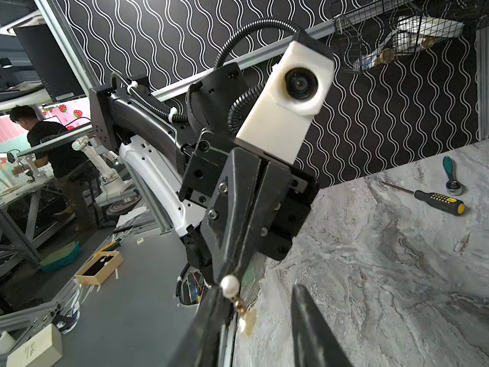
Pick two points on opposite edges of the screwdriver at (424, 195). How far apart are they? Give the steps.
Actual span ~ 19.3 cm
Endpoints: (383, 181), (464, 210)
Apparent span = sqrt((464 - 383)**2 + (210 - 181)**2) = 86 px
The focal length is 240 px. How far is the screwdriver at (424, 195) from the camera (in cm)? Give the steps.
Distance = focal length * actual span / apparent span = 240 * 19.3 / 86 = 53.9 cm
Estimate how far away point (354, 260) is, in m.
0.466
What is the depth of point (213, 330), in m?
0.070
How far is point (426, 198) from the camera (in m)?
0.518
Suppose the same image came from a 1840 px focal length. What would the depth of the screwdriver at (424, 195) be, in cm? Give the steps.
Distance = focal length * actual span / apparent span = 1840 * 19.3 / 86 = 412.9 cm
